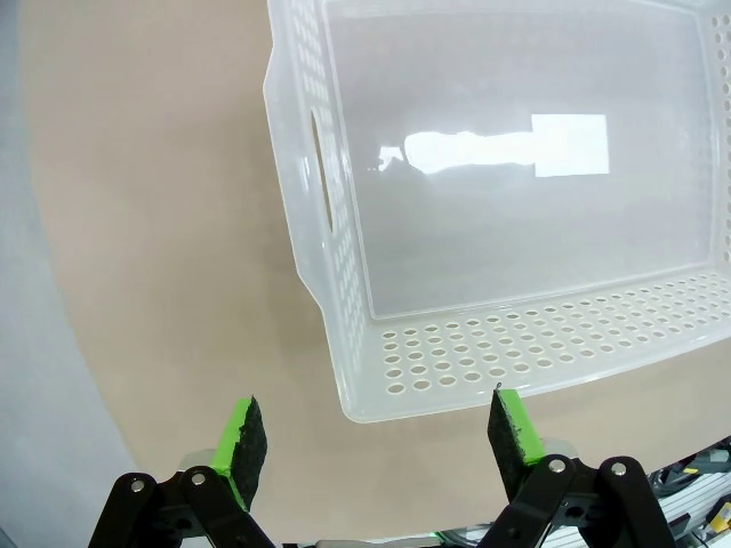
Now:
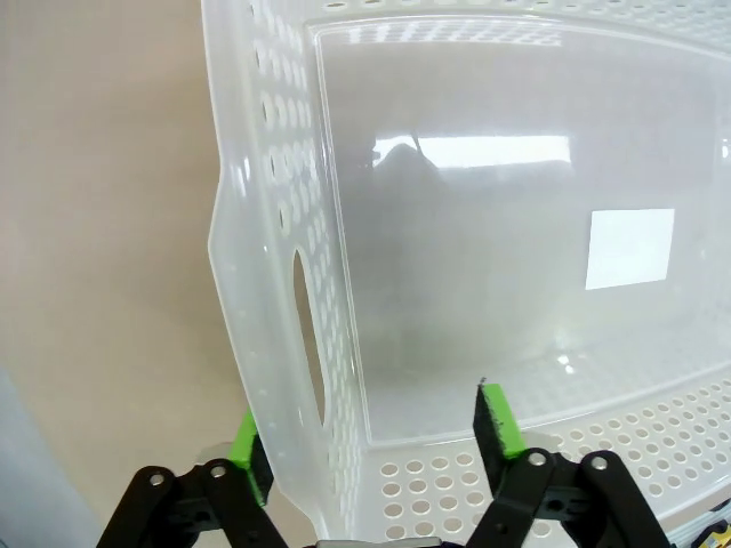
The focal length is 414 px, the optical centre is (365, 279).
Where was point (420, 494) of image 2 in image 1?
[415, 349]
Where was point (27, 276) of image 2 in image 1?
[93, 190]
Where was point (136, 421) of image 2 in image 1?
[175, 313]
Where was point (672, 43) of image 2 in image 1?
out of view
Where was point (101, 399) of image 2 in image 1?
[145, 294]
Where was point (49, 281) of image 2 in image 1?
[113, 191]
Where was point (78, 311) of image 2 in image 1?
[136, 213]
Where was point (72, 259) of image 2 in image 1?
[136, 170]
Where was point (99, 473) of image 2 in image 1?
[133, 379]
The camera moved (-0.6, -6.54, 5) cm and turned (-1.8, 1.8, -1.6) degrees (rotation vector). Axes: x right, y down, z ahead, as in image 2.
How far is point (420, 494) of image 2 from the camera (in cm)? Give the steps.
Same point in image 1: (415, 349)
Lens distortion: too large to triangulate
Depth ≈ 16.6 cm
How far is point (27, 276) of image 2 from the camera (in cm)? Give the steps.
Same point in image 1: (93, 190)
Lens distortion: too large to triangulate
Depth ≈ 15.6 cm
